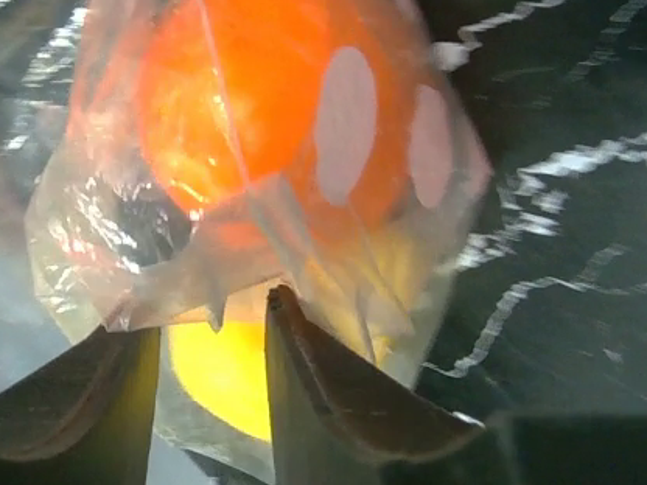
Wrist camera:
(1) Give me the range from the camera to the spot at pixel [545, 288]. Answer in cm.
Solution: 20.8 cm.
(2) The spot at pixel [442, 193] is how far from the camera? Answer in cm.
Solution: 18.5 cm.
(3) How far is the spot at pixel [185, 78] from me, looking through this camera? Answer in cm.
Solution: 14.1 cm.
